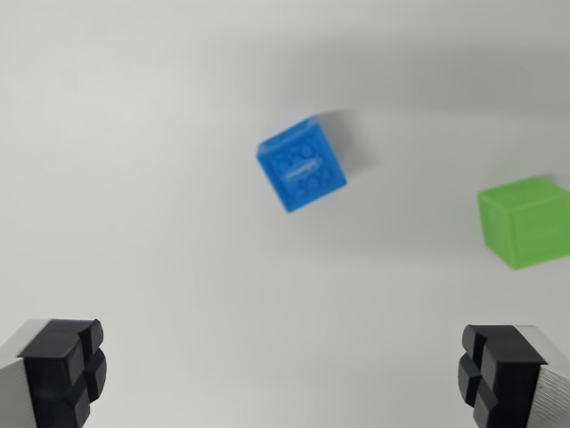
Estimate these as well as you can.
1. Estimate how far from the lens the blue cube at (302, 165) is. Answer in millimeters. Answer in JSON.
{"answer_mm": 349}
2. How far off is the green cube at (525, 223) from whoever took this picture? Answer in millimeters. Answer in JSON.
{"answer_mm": 369}
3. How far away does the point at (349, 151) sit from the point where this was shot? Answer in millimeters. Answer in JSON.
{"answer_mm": 396}
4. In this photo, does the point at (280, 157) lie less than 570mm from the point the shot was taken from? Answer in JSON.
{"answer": true}
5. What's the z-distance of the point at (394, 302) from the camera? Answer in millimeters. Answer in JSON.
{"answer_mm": 444}
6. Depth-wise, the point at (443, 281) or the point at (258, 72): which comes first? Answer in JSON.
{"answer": "point at (258, 72)"}
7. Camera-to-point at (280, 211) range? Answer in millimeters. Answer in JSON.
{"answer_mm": 413}
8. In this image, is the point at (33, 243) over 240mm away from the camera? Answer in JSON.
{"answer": true}
